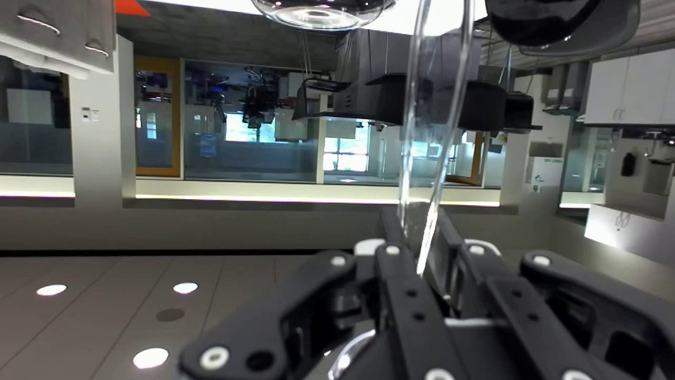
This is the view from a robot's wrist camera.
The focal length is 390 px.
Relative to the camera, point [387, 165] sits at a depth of 6.37 m.
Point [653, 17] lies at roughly 3.52 m from the camera.
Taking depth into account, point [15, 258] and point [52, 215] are 0.57 m apart.
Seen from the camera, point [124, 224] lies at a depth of 4.46 m.
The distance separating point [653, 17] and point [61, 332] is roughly 5.59 m.
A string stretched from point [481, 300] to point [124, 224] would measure 5.05 m.
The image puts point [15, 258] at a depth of 4.18 m.
